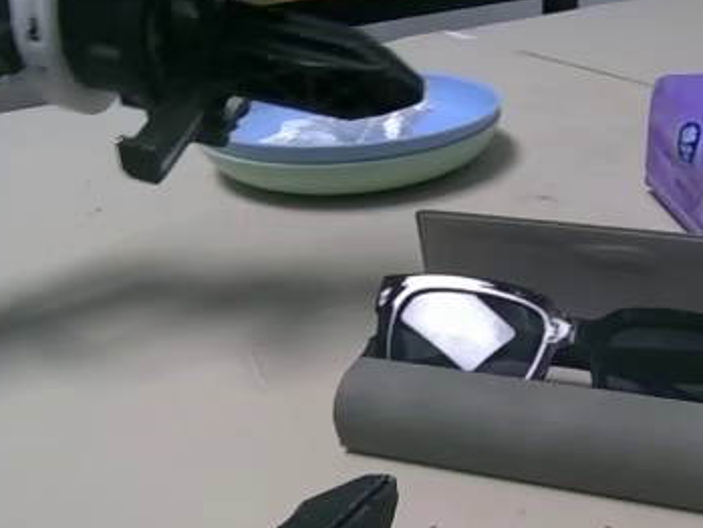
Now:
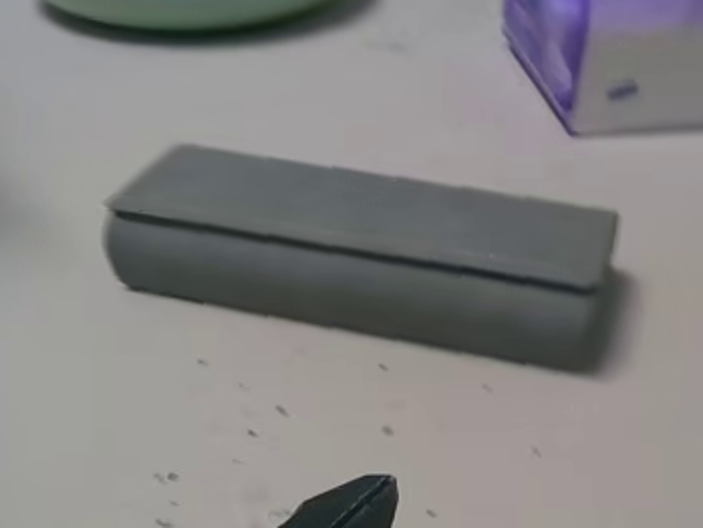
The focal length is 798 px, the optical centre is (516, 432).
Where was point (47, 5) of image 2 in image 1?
[228, 179]
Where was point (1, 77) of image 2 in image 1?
[196, 247]
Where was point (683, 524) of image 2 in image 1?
out of view
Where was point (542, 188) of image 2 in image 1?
out of view
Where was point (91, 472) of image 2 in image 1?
out of view
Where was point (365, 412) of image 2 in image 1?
out of view
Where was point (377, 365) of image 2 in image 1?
[603, 525]
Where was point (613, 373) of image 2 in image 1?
out of view
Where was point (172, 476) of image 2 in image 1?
out of view
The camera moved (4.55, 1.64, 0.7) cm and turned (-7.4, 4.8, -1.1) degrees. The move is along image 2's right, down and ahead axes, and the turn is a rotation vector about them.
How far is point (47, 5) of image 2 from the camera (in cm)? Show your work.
Same point in image 1: (228, 179)
Lens distortion: small
Corrected for the turn = (228, 179) rotated by (7.4, -4.8, 1.1) degrees = (138, 42)
Disparity in x = 138 - 47 = 91 px
Pixels from centre = 138 - 516 = -378 px
Depth = (focal length * move right - pixels from centre * move ahead) / disparity = (798 * 4.55 - (-378) * 0.7) / 91 = (3630.9 - (-264.6)) / 91 = 3895.5 / 91 = 42.8 cm
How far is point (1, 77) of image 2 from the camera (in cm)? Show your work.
Same point in image 1: (196, 247)
Lens distortion: too large to triangulate
Depth ~ 36.1 cm
